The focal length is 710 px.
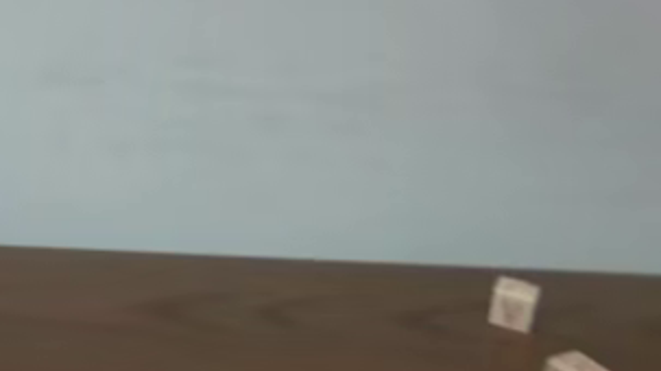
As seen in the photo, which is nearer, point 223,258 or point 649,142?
point 223,258

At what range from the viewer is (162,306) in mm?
541

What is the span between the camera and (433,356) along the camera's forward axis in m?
0.515

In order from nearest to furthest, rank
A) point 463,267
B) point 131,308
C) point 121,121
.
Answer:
point 131,308 < point 121,121 < point 463,267

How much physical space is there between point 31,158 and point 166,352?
0.807ft

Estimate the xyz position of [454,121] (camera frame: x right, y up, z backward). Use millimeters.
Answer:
(107, 56, -650)

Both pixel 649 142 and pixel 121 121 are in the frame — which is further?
pixel 649 142

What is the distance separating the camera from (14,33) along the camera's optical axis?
1.896 feet

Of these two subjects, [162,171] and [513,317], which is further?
[162,171]

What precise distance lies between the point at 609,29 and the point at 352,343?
1.165ft

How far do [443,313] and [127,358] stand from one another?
25.6 cm

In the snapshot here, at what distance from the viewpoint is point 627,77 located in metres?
0.660

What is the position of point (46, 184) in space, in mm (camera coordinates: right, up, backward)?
(-258, 1, -619)

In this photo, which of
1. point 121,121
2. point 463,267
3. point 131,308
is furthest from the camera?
point 463,267

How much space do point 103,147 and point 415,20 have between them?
0.952ft

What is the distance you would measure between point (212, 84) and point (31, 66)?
0.509 feet

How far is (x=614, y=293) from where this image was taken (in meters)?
0.652

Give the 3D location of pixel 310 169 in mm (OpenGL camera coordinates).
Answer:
(-20, 14, -646)

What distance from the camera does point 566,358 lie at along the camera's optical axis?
0.474 m

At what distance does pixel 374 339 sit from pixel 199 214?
0.212m

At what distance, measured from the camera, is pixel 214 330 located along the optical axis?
51.4 centimetres

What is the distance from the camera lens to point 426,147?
0.654 meters

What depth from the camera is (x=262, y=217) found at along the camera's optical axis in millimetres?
655
